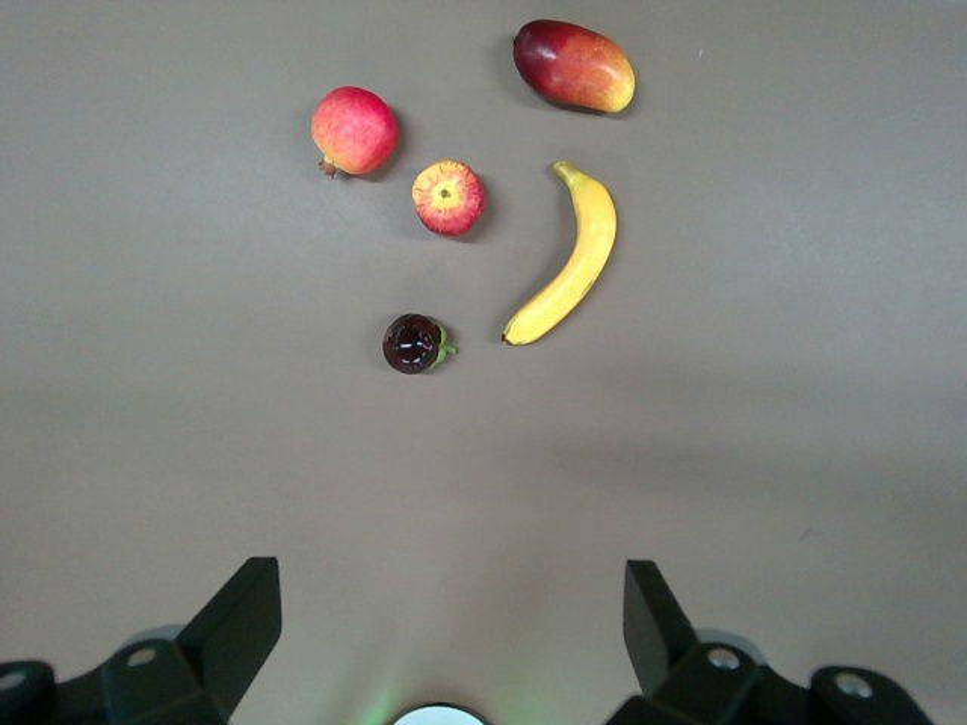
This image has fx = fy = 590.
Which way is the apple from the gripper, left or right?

left

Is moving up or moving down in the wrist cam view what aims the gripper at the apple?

up

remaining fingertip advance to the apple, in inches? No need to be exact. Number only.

16

